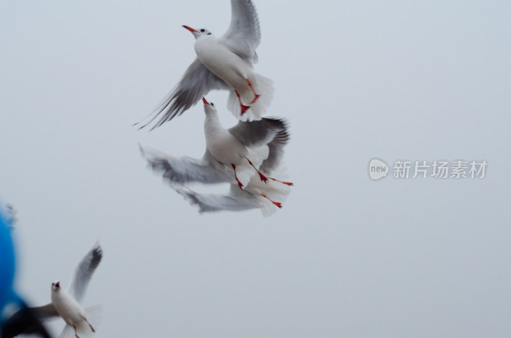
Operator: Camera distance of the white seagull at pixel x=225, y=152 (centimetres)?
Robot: About 328.9 centimetres from the camera.
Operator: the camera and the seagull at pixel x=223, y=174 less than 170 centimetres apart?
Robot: No.
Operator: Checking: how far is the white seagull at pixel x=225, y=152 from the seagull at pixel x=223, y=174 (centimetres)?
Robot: It's about 11.0 centimetres.
